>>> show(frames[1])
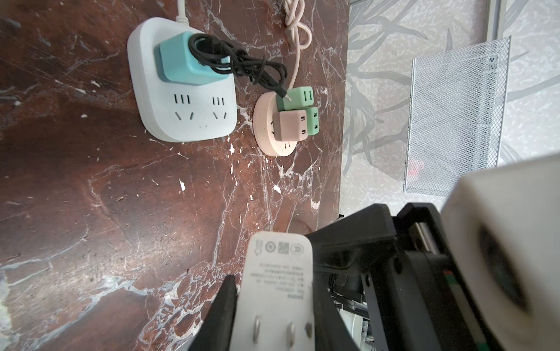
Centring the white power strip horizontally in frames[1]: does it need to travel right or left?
Right.
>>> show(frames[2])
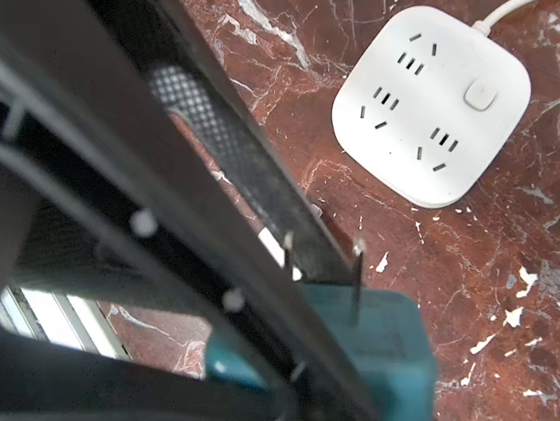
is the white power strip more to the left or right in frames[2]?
Right.
